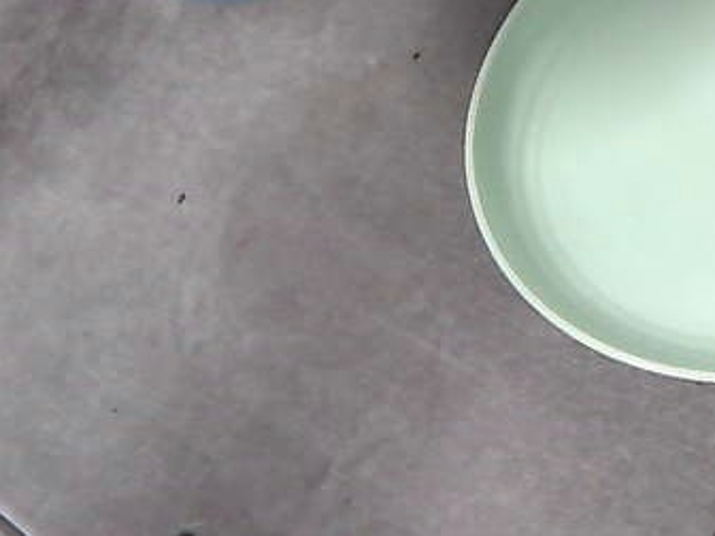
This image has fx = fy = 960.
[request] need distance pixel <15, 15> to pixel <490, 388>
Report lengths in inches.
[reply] 14.0 inches
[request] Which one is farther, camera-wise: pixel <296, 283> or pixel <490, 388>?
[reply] pixel <296, 283>
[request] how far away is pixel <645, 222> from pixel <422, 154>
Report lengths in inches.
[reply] 4.0 inches
